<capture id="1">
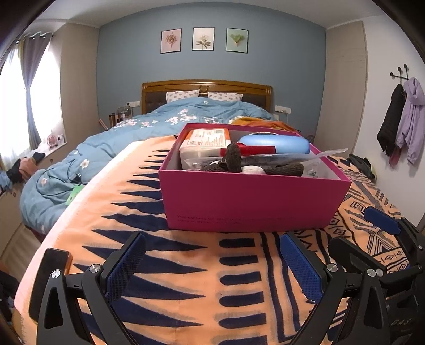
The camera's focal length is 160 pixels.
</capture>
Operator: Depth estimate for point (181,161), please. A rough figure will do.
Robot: I'd say 30 cm.
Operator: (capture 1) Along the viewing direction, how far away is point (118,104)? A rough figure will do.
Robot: Close to 202 cm.
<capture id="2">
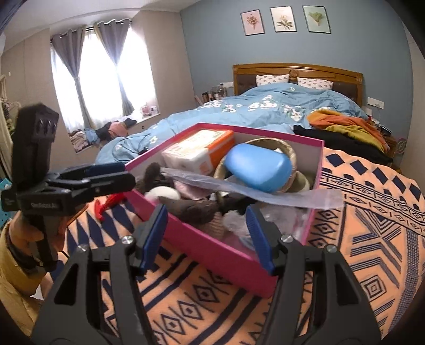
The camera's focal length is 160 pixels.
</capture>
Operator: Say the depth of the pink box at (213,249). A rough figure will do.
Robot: Somewhere near 14 cm.
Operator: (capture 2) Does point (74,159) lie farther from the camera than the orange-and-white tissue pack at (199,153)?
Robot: yes
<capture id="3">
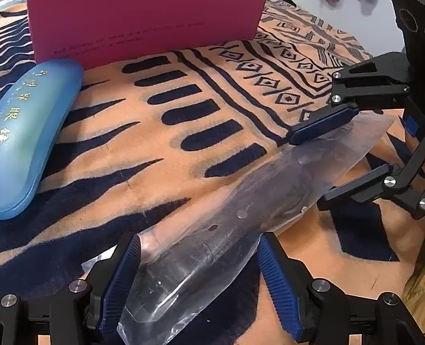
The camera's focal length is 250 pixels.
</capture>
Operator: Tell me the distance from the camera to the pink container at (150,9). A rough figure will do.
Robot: The depth is 21 cm.
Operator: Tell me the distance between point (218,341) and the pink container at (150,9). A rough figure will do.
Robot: approx 27 cm
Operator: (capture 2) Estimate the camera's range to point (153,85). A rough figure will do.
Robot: I'd say 227 cm.
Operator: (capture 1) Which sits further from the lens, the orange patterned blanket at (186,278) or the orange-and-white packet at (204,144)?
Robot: The orange-and-white packet is deeper.
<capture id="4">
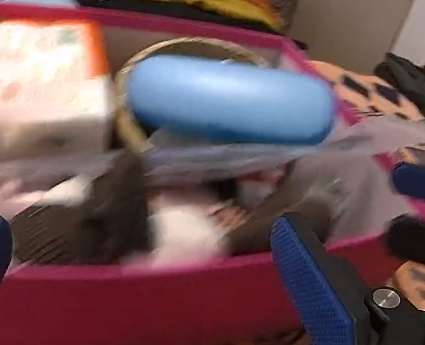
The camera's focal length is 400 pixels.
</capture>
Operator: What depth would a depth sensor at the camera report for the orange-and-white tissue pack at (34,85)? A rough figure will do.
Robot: Roughly 21 cm from the viewpoint.
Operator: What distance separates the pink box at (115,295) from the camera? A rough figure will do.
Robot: 14 cm or so.
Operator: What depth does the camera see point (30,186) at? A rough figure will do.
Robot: Approximately 18 cm.
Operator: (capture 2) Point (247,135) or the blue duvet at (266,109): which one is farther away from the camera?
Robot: The blue duvet at (266,109) sits farther back.
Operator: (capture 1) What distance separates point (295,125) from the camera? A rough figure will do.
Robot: 211 cm, roughly.
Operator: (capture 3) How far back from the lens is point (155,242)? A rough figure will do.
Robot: 13 cm or so.
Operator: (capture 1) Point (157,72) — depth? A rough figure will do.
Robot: That's 178 cm.
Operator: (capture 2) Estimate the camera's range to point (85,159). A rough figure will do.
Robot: Point (85,159) sits about 177 cm away.
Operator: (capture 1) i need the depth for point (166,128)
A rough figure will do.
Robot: It's roughly 93 cm from the lens.
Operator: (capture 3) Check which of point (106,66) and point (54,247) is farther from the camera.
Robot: Point (106,66) lies farther out.
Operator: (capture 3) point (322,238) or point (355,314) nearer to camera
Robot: Point (355,314).
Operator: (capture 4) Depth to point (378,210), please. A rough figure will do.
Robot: Roughly 27 cm from the viewpoint.
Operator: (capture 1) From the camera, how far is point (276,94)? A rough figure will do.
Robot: Looks like 189 cm.
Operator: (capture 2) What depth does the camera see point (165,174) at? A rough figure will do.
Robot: I'd say 24 cm.
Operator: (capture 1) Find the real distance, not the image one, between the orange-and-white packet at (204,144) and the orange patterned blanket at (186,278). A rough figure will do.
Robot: Roughly 22 cm.
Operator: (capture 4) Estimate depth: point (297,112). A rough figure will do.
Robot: 25 cm, roughly.
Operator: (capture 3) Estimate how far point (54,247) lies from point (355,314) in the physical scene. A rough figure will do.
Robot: roughly 14 cm
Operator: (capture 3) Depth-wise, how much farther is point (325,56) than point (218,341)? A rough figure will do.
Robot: Close to 26 cm.
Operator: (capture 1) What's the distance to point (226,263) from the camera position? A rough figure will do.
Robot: About 20 cm.
